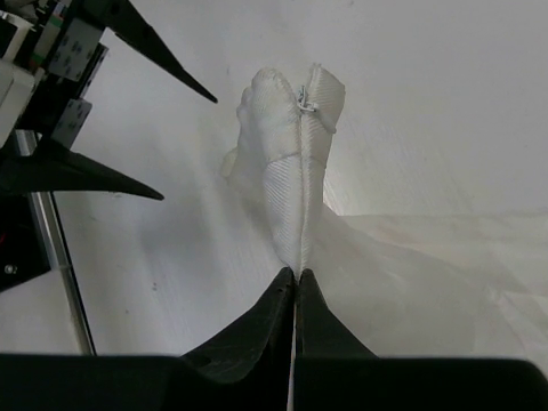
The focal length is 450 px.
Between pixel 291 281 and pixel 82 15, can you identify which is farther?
pixel 82 15

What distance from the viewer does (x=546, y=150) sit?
46.0 centimetres

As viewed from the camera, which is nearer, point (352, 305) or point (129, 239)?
point (352, 305)

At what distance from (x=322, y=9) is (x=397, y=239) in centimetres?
29.3

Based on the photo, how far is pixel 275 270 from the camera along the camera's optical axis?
0.482 m

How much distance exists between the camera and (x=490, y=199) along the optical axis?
0.459 metres

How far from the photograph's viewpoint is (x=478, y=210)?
1.504 feet

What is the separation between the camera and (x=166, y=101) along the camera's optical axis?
55.2cm

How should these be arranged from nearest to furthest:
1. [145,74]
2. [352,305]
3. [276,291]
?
[276,291]
[352,305]
[145,74]

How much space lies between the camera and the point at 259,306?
4.19 inches

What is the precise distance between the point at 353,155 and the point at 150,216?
23.9cm

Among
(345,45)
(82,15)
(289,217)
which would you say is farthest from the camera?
(345,45)

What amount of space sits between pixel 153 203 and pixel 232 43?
21.4 cm

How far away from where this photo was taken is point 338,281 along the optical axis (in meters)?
0.461

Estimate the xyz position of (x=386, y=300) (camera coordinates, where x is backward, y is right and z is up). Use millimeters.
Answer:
(-451, 116, -98)

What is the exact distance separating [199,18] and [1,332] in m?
0.432

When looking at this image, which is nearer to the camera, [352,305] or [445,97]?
[352,305]

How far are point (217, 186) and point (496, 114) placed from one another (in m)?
0.321

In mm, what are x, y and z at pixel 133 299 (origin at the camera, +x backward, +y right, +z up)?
(-503, -154, -104)

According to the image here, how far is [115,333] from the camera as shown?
1.634 ft

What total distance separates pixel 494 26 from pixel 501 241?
25.2 cm

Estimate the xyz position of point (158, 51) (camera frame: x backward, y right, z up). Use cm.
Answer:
(-30.8, -7.6, 10.2)

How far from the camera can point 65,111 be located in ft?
1.031
